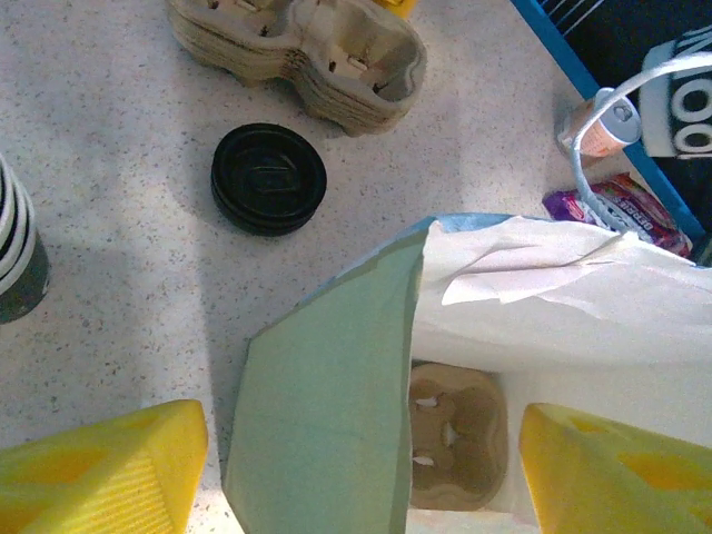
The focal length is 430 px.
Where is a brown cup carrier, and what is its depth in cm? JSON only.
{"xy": [456, 403], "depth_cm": 37.7}
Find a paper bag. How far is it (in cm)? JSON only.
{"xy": [619, 292], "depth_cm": 16.4}
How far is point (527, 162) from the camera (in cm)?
51.8
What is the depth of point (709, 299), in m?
0.16
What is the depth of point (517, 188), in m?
0.50
